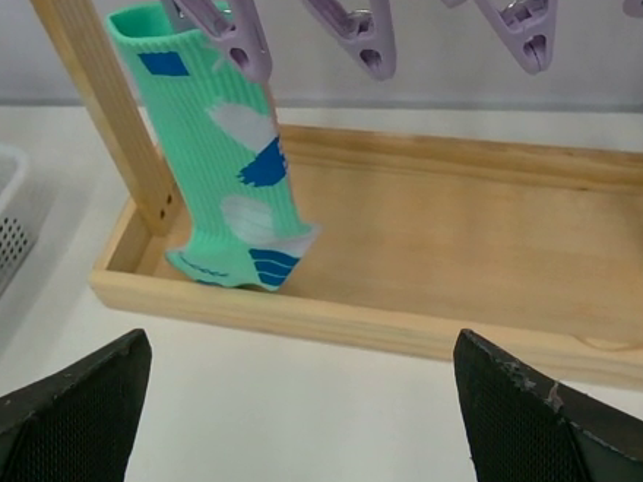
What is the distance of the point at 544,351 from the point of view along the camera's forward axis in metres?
0.47

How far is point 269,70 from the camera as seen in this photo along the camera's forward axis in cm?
26.6

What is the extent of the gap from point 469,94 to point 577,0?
0.517 ft

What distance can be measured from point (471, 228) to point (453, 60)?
0.749 feet

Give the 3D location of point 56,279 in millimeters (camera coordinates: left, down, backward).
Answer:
(286, 42, -610)

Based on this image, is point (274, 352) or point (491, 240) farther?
point (491, 240)

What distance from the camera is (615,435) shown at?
82mm

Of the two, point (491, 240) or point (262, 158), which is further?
point (491, 240)

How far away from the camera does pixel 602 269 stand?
55.5 cm

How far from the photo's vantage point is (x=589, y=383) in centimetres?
49.0

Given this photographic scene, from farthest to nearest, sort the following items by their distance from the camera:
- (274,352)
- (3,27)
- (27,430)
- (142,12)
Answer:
(3,27) → (274,352) → (142,12) → (27,430)

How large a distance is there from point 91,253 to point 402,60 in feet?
1.41

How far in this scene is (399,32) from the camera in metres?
0.68

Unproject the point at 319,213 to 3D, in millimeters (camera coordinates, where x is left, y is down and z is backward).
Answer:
(3, -29, -628)

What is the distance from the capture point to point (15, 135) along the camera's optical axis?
0.77 m

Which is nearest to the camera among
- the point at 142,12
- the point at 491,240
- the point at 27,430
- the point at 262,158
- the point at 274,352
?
the point at 27,430

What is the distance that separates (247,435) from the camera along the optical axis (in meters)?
0.49

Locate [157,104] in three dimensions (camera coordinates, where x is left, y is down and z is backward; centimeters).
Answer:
(9.1, -7.5, -31.6)

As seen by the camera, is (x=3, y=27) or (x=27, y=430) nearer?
(x=27, y=430)

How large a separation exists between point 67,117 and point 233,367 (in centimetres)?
46.0

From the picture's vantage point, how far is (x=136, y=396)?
0.14 meters

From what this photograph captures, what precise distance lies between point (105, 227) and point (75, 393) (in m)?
0.59

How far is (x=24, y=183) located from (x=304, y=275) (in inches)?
11.91
